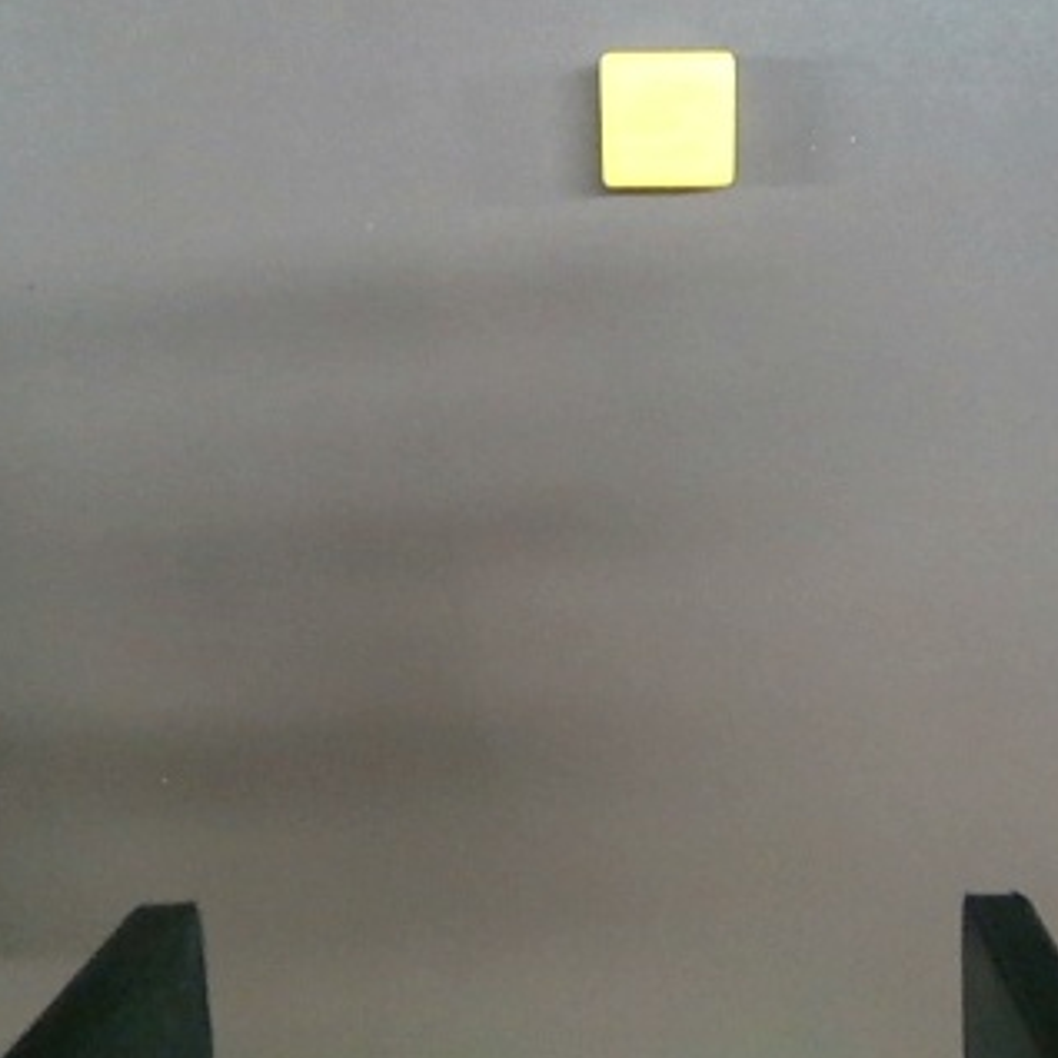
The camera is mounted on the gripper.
Can you estimate how wide the yellow block actually is (mm)? Digits only.
Answer: 49
